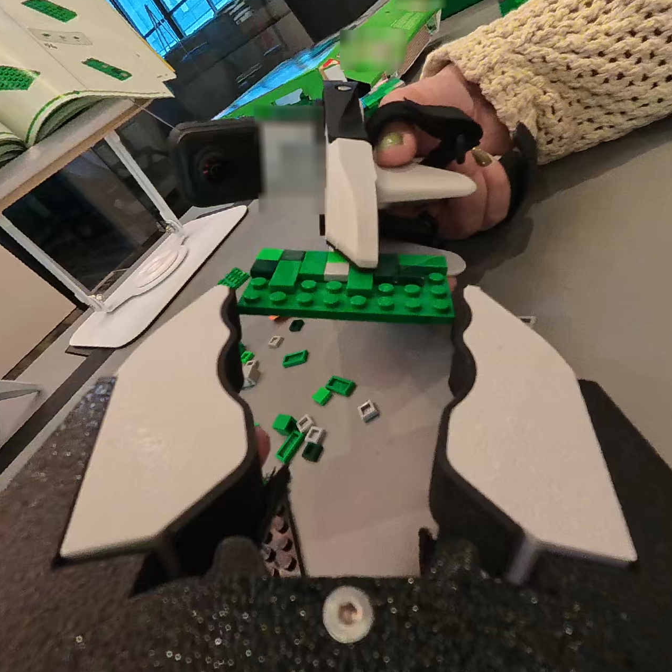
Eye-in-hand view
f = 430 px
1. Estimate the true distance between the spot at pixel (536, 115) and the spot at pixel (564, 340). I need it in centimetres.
About 13.6 centimeters
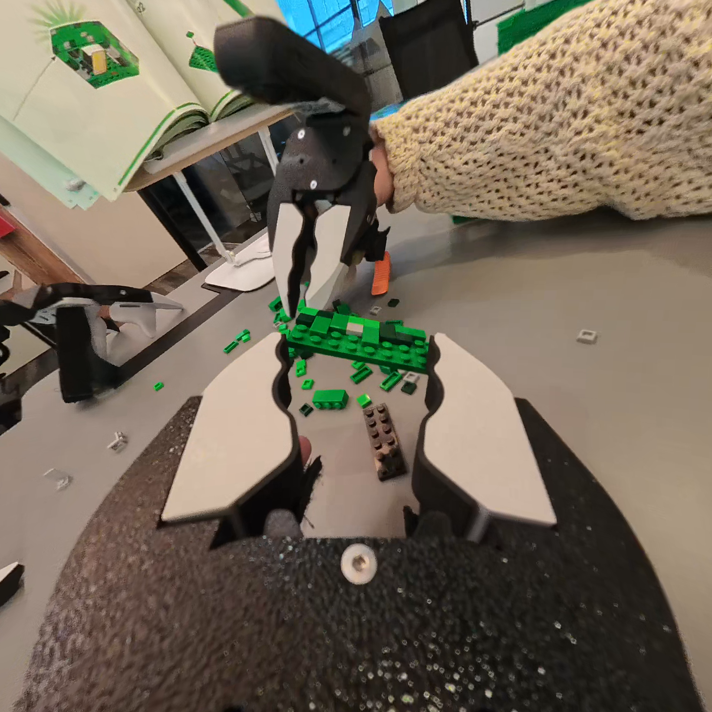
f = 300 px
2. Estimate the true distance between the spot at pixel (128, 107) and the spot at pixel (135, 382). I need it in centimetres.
About 27.0 centimeters
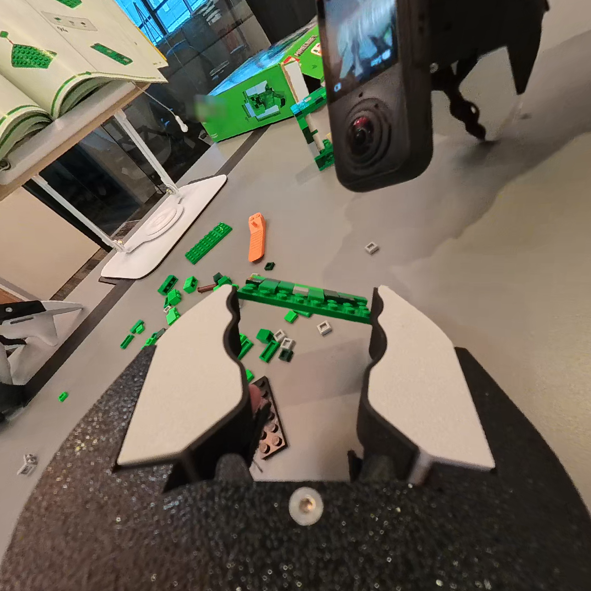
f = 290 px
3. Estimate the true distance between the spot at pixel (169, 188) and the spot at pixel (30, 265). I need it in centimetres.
About 349.4 centimeters
